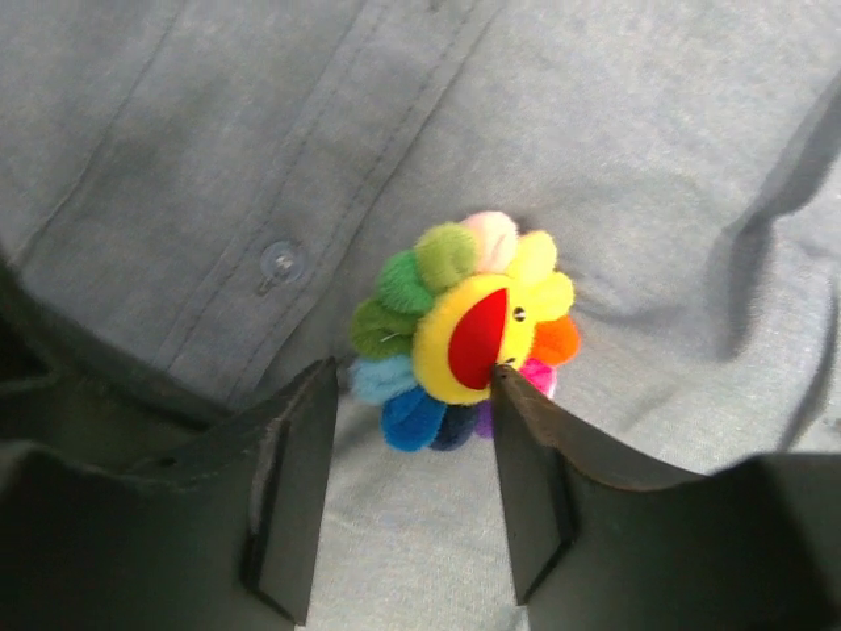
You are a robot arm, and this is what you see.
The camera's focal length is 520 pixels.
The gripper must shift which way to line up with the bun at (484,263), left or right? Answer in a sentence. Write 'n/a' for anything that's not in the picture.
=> n/a
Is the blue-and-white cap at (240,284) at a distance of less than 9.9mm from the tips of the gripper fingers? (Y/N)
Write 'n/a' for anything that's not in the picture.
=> n/a
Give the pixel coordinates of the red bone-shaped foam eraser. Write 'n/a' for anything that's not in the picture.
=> n/a
State the lateral offset of the rainbow flower brooch at (463,335) with respect to the gripper tips. Answer in a sentence. Write 'n/a' for anything that's not in the picture.
=> It comes to 13mm right.
Point to the white button. Write 'n/a' for anything that's not in the picture.
=> (281,262)
